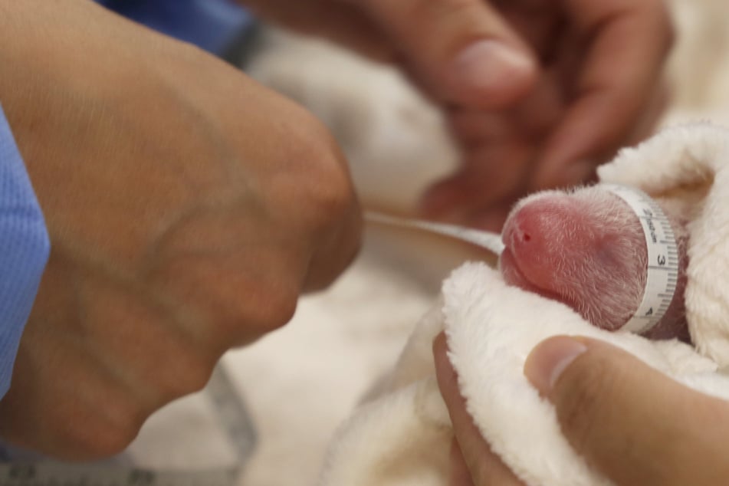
At what distance from the camera does the newborn panda cub appear in mm? -> 276
